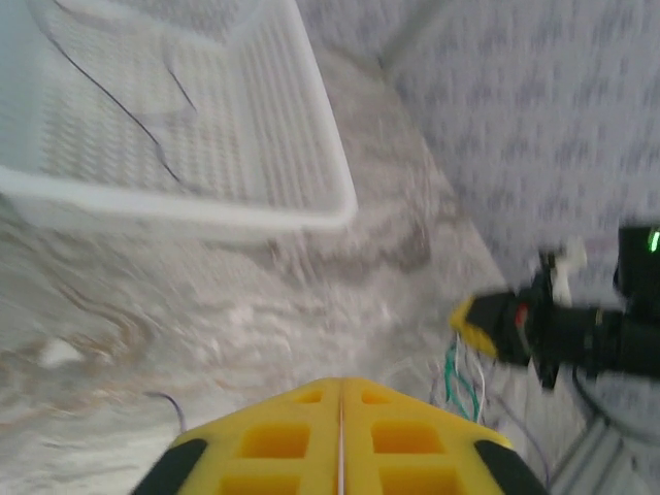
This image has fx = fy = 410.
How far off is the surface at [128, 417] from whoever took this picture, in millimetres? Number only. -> 266
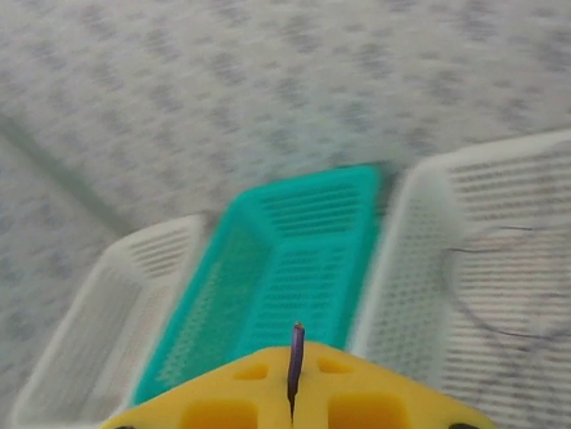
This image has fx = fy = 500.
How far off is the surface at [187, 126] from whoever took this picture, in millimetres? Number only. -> 720
